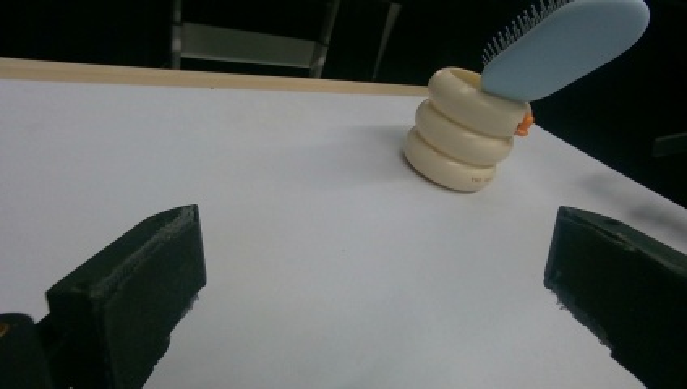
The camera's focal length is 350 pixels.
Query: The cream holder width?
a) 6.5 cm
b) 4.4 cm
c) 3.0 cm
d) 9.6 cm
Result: d
